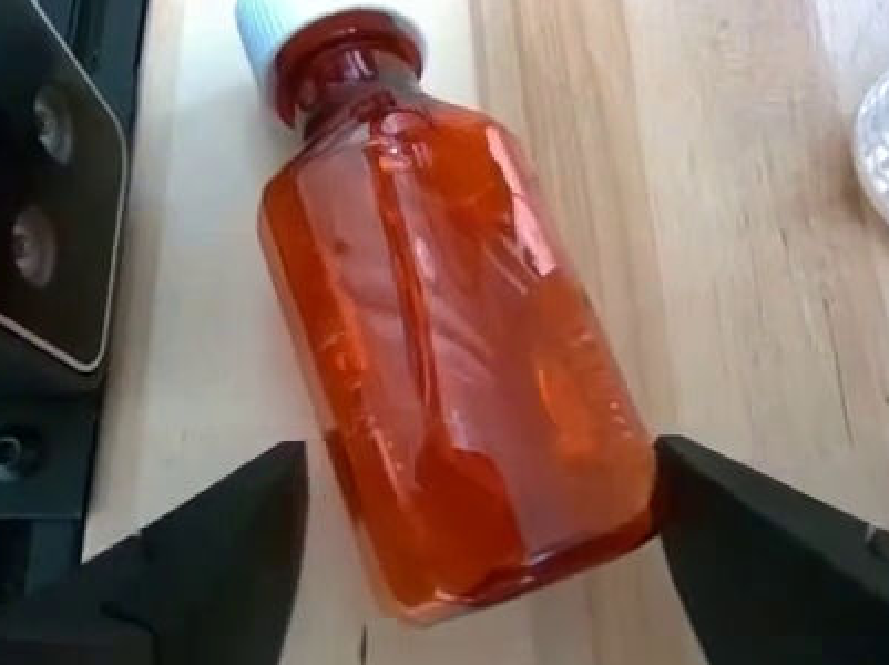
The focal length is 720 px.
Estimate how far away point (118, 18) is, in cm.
13.7
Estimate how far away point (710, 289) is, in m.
0.13
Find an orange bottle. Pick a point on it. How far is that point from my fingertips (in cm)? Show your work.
Where the fingertips would meet: pixel (493, 482), depth ~ 10.9 cm
Orange bottle: pixel (444, 318), depth ~ 9.5 cm
Forward = object depth - fingertip depth = 9.5 - 10.9 = -1.4 cm
Right of the fingertips ~ -0.8 cm
Down from the fingertips ~ -2.4 cm
Straight-line distance = sqrt(forward**2 + right**2 + down**2) = sqrt((-1.4)**2 + (-0.8)**2 + (-2.4)**2) = 2.9 cm
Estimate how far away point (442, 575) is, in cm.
9.1
